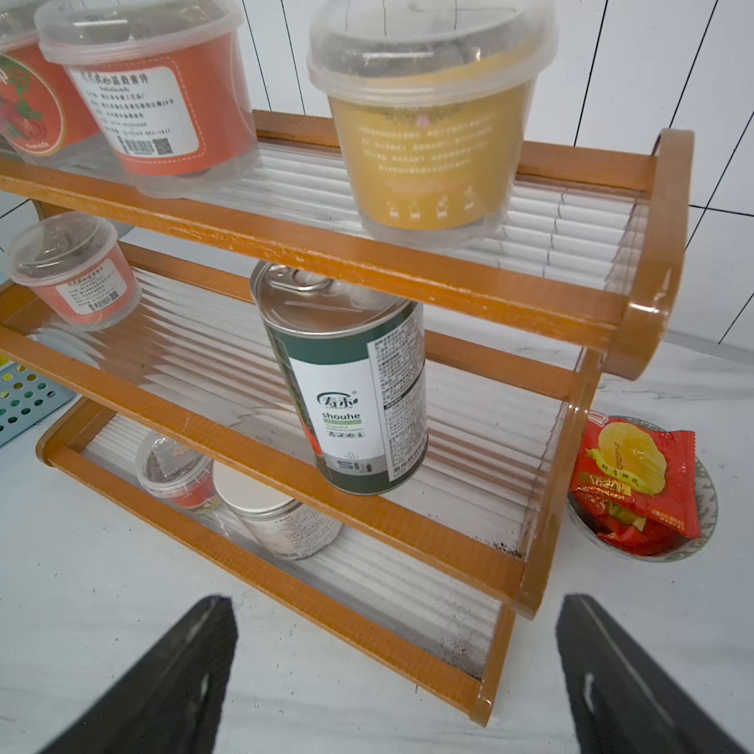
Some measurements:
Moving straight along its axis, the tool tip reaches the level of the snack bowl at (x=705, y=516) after 7.4 inches.
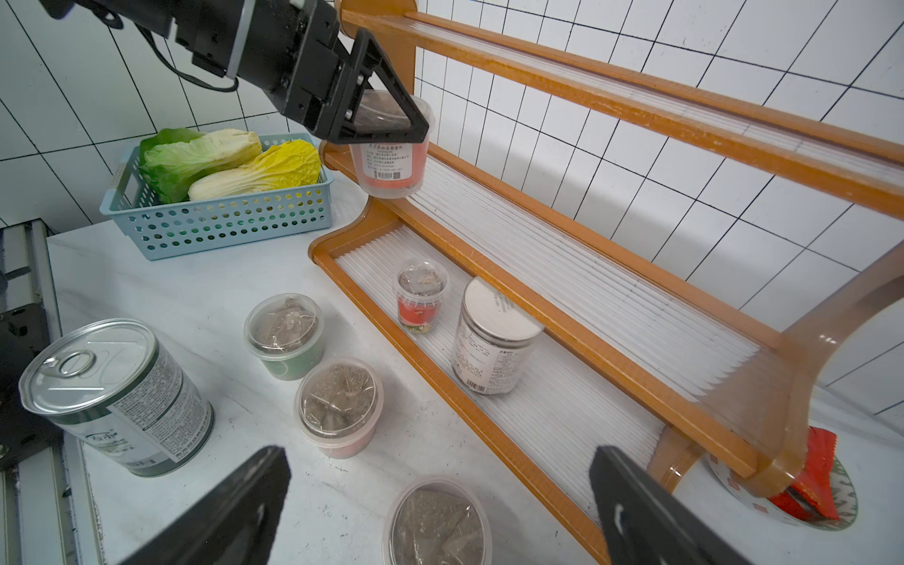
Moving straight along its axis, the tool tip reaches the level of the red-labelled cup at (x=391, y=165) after 9.5 inches.
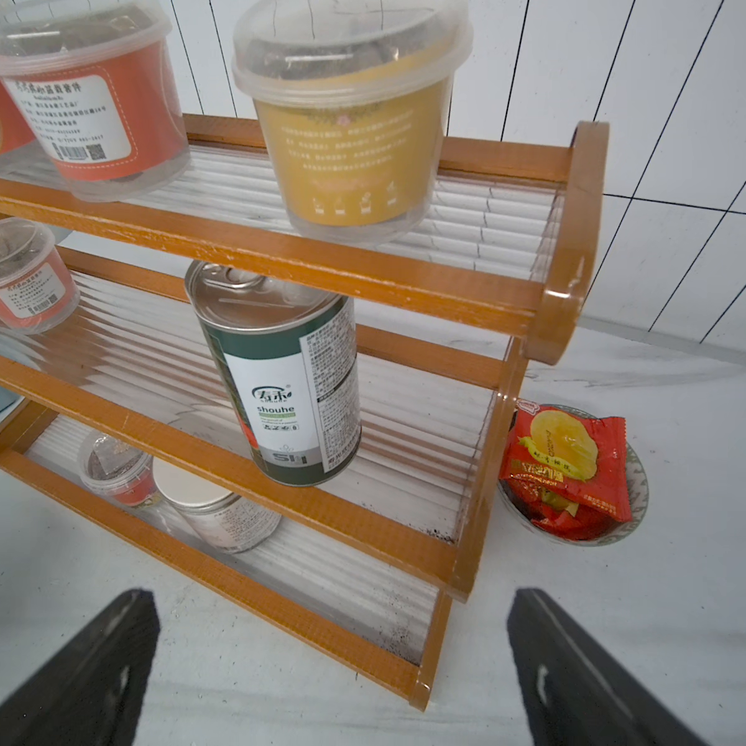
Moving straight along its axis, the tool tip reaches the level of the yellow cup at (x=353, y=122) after 3.4 inches.
